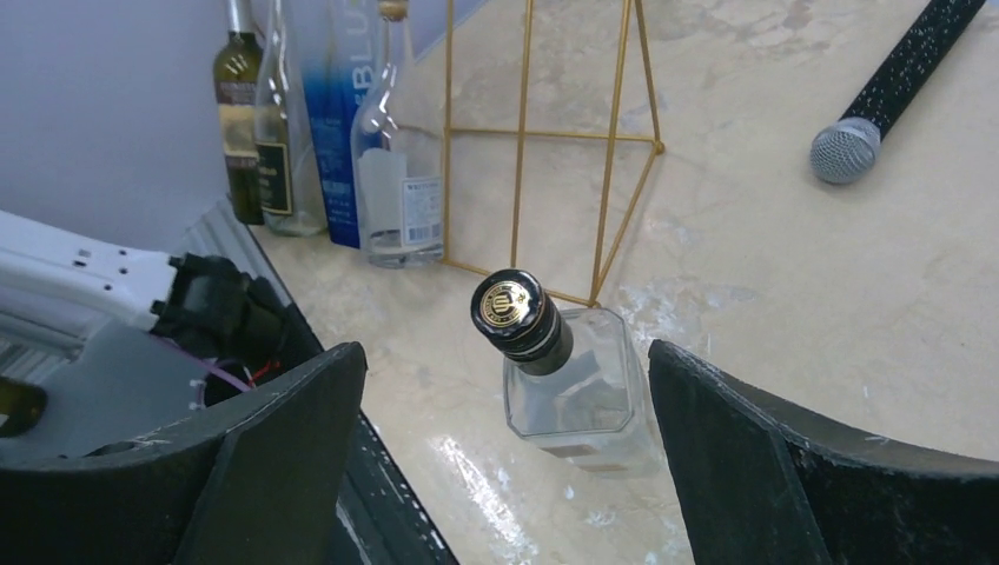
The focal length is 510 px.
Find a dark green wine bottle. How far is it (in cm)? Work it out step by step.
Pixel: (22, 397)
Opposite edges: (23, 383), (23, 432)
Span in pixels = 432 - 383 = 49 px
True span: about 6.6 cm
Depth = focal length * true span / span in pixels = 510 * 6.6 / 49 = 68.7 cm
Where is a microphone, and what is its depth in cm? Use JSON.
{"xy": [847, 141], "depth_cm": 41.3}
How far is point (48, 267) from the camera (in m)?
0.41
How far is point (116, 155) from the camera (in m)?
0.64
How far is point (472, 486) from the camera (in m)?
0.45
